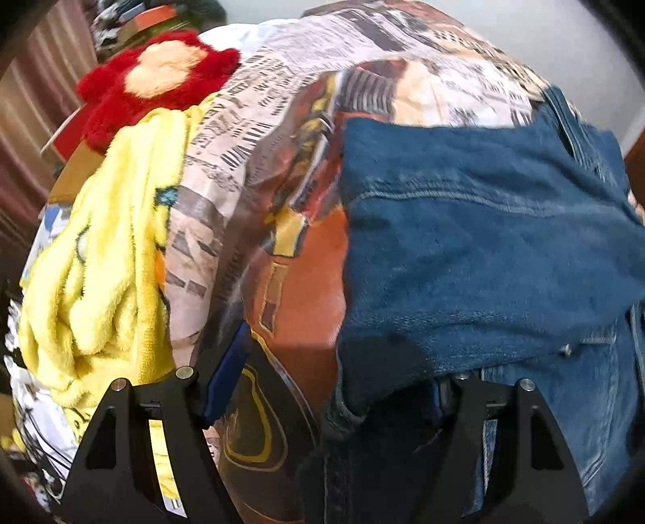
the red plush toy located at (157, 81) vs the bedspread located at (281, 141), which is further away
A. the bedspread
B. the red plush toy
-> B
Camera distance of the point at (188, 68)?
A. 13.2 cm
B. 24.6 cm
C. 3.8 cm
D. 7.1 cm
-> B
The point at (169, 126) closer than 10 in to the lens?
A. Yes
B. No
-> A
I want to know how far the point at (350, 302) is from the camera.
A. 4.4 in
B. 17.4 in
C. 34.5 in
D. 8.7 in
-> A
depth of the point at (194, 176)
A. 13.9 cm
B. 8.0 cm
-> A
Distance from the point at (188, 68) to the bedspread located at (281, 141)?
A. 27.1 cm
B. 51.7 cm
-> A
